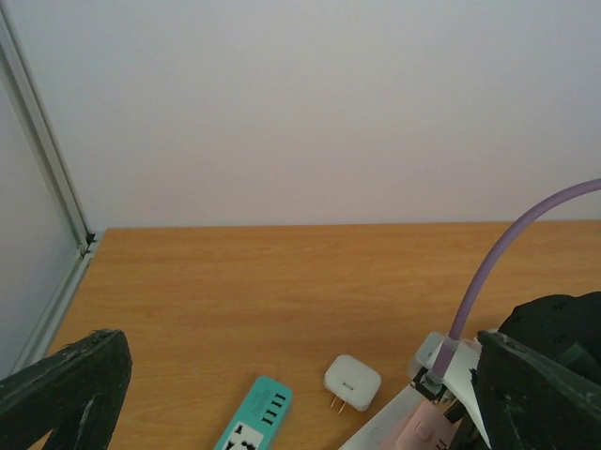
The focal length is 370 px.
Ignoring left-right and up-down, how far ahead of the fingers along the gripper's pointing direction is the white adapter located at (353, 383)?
about 25.9 cm
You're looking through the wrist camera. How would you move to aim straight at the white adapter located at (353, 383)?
right: 6.6 cm, down: 31.6 cm
